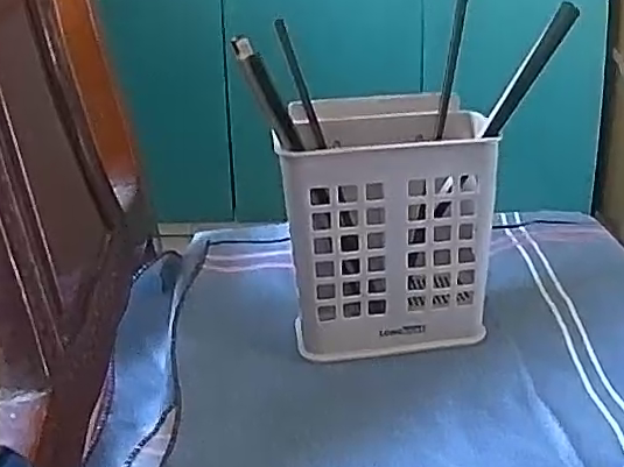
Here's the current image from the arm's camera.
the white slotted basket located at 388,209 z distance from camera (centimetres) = 45.3
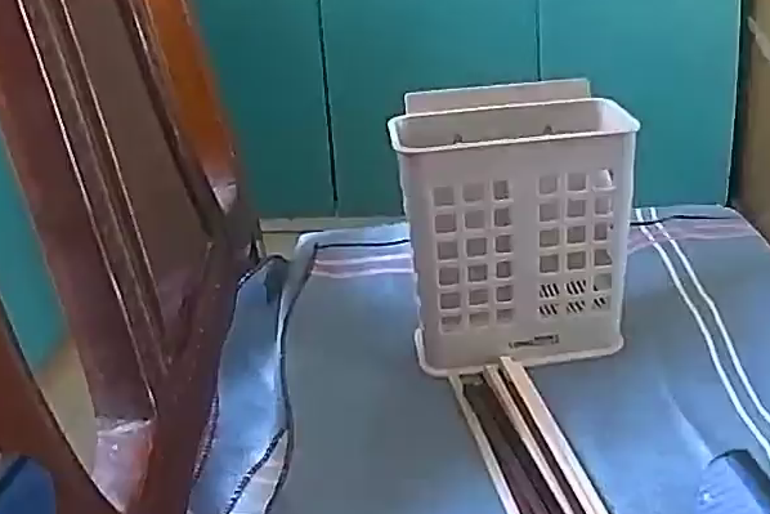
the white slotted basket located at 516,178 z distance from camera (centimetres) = 44.5
